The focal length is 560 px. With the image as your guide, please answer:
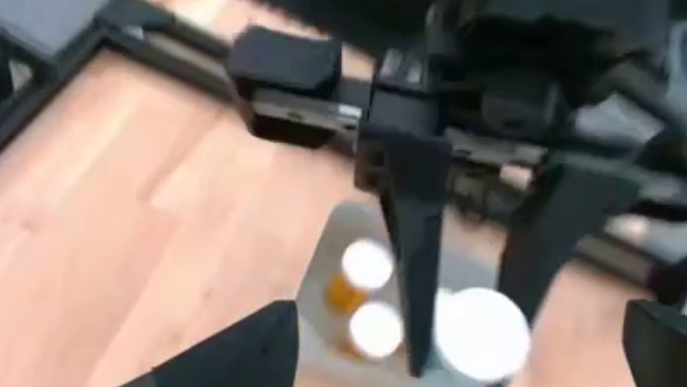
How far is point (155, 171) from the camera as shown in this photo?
21.97 inches

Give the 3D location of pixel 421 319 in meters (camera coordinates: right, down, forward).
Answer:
(0.025, 0.041, 0.176)

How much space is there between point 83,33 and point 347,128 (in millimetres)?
508

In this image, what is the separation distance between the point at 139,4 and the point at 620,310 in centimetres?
66.6

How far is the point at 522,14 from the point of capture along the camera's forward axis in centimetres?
14.1

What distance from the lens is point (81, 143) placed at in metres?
0.55

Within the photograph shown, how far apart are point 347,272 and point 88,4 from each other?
67.29 inches

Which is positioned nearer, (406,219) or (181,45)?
(406,219)

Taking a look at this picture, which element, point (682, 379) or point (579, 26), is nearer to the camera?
point (682, 379)

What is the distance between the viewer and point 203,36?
664 mm

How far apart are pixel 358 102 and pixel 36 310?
374mm

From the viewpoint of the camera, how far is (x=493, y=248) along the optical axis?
2.103 feet

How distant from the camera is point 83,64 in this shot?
60.0 cm

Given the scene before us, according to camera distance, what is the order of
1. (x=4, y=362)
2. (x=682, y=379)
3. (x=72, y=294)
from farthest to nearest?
1. (x=72, y=294)
2. (x=4, y=362)
3. (x=682, y=379)

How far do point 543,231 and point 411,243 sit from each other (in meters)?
0.04

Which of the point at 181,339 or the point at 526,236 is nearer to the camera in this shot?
the point at 526,236

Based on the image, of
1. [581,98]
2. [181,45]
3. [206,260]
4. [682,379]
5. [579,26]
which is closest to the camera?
[682,379]

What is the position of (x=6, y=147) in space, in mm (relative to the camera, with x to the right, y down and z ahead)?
(-289, -39, 523)

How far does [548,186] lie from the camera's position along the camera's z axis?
0.590 ft

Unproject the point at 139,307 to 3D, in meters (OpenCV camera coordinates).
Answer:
(-0.166, 0.094, 0.476)

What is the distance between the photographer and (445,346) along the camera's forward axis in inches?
5.87

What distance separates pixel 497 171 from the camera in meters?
0.20

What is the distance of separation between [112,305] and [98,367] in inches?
2.04
